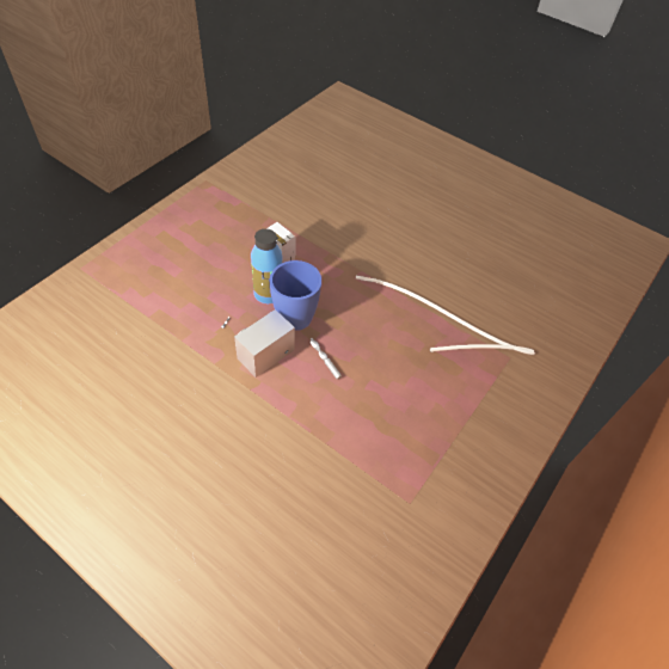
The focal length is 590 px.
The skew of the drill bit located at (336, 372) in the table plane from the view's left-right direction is 58°.
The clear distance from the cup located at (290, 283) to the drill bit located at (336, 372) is 23 millimeters.
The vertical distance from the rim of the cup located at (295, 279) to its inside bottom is 80 millimeters.
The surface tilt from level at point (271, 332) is 1°.
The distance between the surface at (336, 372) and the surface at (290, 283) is 149 millimeters.
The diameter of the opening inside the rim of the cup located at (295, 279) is 64 millimeters.
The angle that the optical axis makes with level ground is 54°.
